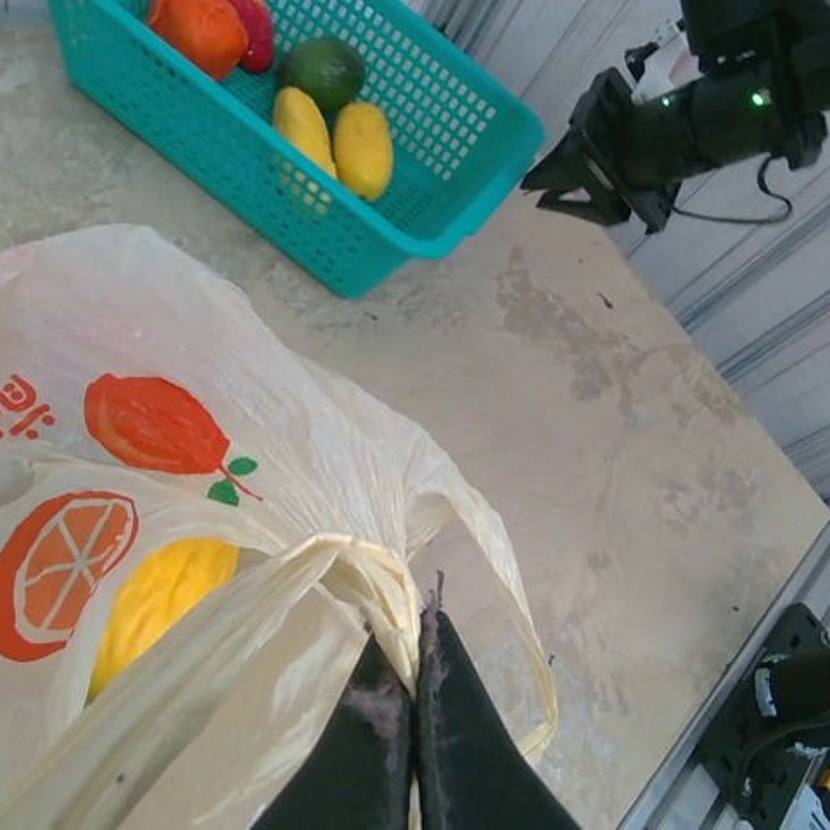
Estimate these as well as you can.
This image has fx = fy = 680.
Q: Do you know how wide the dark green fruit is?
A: 6.2 cm
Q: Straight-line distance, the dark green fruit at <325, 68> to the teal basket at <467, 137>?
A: 13.7 cm
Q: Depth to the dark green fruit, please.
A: 56.3 cm
